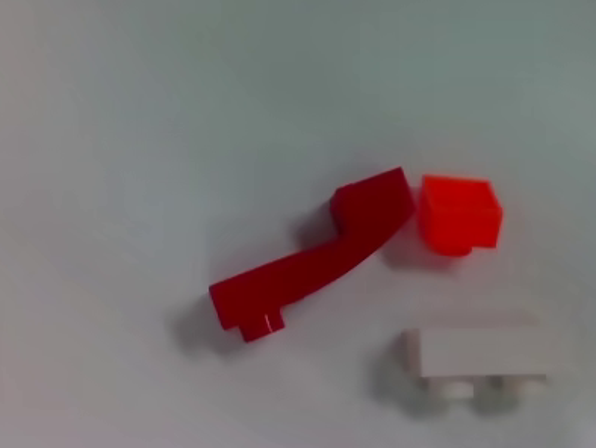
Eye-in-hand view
1. Seen from the camera, in which direction would pushing the orange-red block located at 462,214 sideways never bring it nearer to the red block located at 371,208: right or left?
right
2. If a sideways scanning beam hits the red block located at 371,208 after the orange-red block located at 462,214, is it travelling toward the left or right?
left
